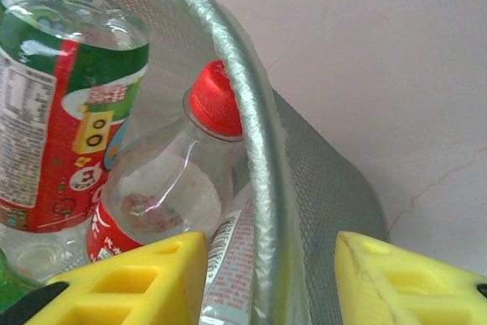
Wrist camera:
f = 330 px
[request] Which direction word would guide someone correctly about where the red-capped bottle located at [168, 188] is relative to the green-and-red-labelled bottle located at [75, 50], left or right?
A: left B: right
[reply] B
[request] If the camera had to face away from the green-and-red-labelled bottle located at [75, 50], which way would it rotate, right or left?
A: right B: left
[reply] A
[request] Turning the image 90 degrees clockwise, in which half would the red-capped bottle located at [168, 188] land, top or bottom?
A: top B: bottom
[reply] A
